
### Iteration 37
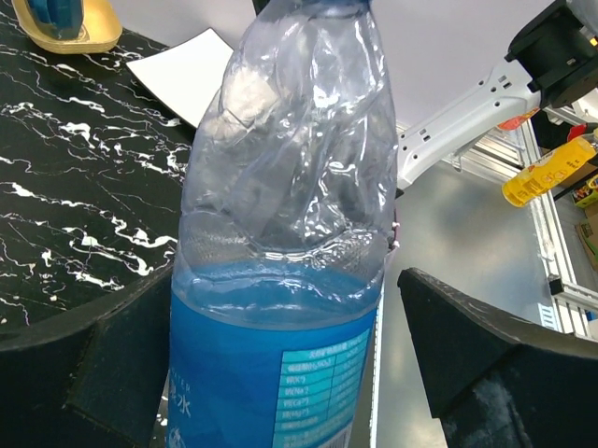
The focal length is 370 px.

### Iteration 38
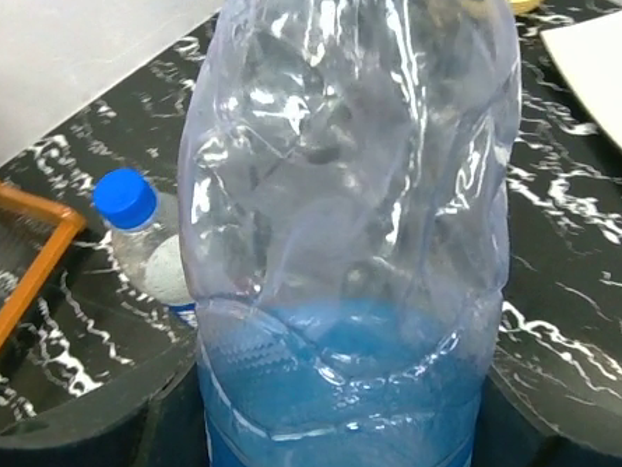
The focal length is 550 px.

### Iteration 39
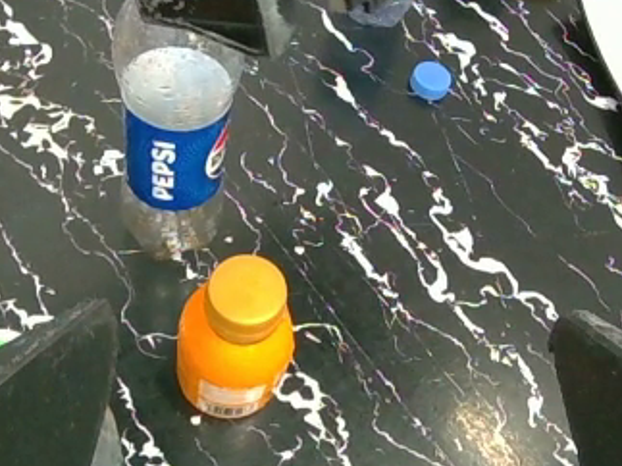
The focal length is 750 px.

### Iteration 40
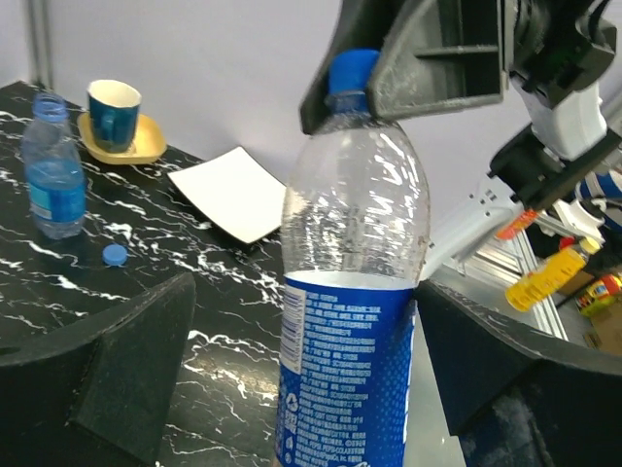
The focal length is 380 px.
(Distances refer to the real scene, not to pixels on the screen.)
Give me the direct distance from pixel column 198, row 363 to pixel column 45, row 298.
approx. 8.7 inches

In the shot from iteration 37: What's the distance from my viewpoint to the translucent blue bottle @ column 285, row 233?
approx. 3.8 inches

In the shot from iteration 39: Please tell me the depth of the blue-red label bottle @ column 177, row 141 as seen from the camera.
approx. 15.3 inches

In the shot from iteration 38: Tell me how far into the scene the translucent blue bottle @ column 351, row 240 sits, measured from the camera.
approx. 3.2 inches

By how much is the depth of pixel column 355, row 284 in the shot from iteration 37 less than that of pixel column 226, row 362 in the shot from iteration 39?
11.3 inches

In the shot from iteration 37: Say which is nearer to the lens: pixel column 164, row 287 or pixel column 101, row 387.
pixel column 101, row 387

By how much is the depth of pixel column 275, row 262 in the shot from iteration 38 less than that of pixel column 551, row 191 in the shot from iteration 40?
15.3 inches

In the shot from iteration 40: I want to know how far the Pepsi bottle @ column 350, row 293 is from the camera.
approx. 5.4 inches

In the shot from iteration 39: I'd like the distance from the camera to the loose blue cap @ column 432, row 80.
approx. 24.2 inches

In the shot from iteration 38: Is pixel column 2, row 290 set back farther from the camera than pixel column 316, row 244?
yep

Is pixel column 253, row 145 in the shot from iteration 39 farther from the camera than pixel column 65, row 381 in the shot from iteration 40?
yep

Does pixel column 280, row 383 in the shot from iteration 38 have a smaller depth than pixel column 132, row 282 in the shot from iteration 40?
yep

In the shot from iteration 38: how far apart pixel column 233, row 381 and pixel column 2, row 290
approx. 23.0 inches

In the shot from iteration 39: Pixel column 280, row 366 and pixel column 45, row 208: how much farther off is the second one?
approx. 3.9 inches

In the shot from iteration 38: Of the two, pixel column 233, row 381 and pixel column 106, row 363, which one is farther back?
pixel column 106, row 363

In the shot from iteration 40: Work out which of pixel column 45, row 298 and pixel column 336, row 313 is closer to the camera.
pixel column 336, row 313

